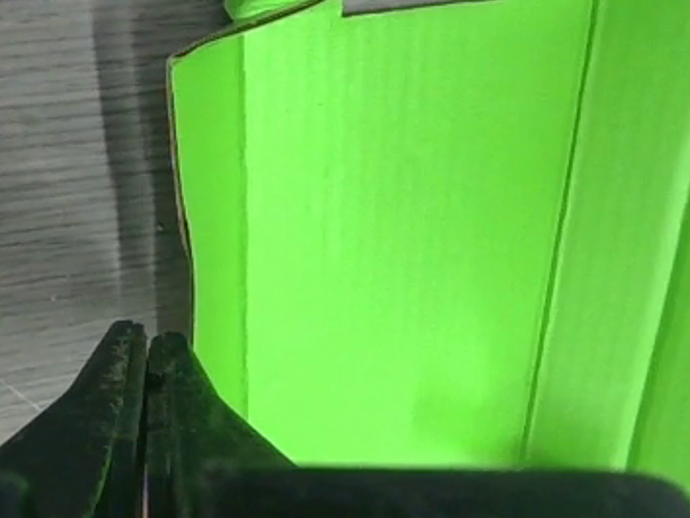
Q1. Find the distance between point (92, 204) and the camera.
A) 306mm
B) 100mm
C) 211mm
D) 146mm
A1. D

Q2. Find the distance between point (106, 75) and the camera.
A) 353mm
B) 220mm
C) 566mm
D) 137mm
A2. D

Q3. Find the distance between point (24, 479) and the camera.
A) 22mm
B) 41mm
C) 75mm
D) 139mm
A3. C

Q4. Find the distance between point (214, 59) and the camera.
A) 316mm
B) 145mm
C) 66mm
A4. B

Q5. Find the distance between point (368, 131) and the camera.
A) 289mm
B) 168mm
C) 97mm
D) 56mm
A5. B

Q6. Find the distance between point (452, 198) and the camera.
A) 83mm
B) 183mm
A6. B

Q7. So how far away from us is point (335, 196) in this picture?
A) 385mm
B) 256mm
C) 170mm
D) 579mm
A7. C

